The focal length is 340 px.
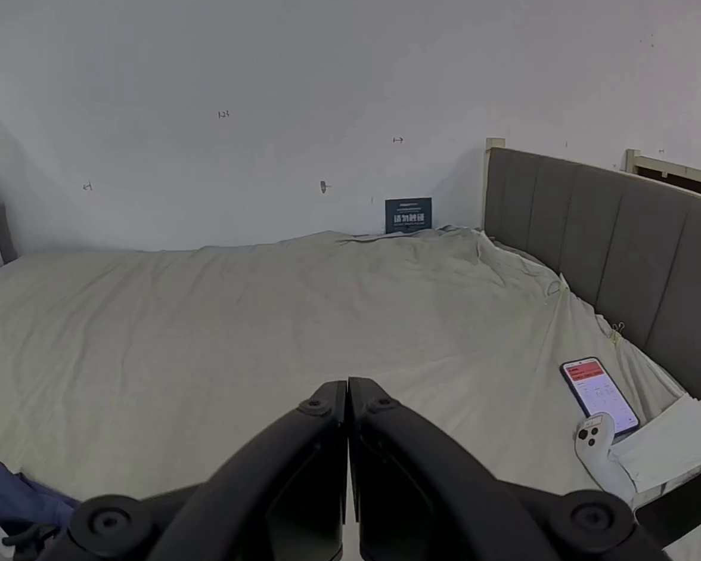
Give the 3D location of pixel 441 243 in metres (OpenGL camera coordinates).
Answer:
(0.289, 0.113, -1.040)

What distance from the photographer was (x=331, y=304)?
2.425 ft

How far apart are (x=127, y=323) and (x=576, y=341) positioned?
3.019 ft

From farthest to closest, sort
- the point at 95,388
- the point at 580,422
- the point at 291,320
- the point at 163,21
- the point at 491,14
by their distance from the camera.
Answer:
the point at 491,14 > the point at 163,21 > the point at 291,320 > the point at 95,388 > the point at 580,422

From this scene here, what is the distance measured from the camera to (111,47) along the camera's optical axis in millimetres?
846

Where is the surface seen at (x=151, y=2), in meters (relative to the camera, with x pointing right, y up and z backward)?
(-0.740, 0.974, -0.792)

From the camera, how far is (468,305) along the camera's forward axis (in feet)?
2.24

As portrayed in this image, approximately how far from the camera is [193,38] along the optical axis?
34.76 inches

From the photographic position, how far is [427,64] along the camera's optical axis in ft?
3.24

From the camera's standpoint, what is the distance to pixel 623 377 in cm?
43.2

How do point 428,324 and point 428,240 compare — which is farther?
point 428,240

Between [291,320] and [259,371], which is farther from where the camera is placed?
[291,320]

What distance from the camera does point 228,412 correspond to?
1.538 ft

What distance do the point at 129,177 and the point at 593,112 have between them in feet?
6.32

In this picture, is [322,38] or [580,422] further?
[322,38]

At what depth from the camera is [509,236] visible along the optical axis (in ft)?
3.08

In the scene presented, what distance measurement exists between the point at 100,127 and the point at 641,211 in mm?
1637

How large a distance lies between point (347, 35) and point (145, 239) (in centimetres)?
107.4

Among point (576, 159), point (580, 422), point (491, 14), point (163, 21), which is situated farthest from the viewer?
point (576, 159)

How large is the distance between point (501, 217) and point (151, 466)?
1.07m

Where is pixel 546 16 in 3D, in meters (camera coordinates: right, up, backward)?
(0.785, 1.006, -0.899)

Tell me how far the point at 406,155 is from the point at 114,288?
3.421ft

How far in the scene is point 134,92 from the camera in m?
0.94
